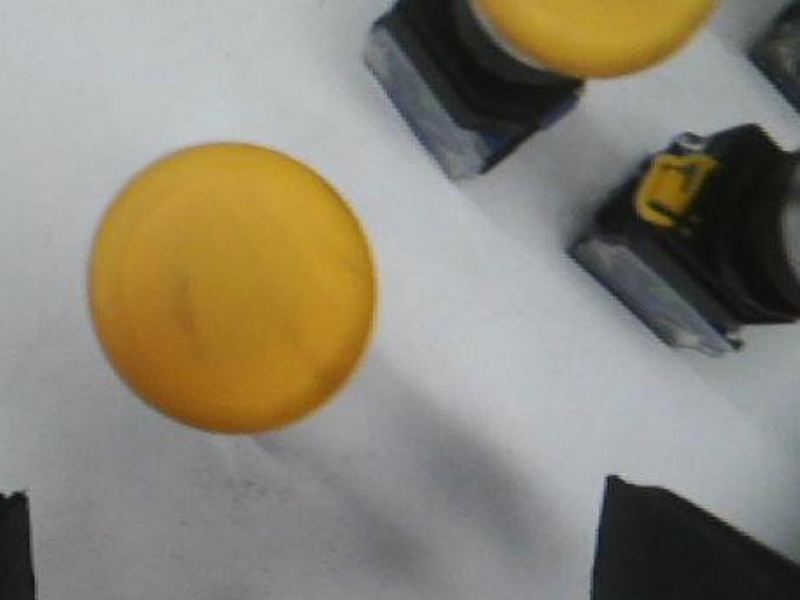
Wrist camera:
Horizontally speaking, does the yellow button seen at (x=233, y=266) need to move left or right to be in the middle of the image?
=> right
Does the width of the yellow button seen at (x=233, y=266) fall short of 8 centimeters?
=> Yes
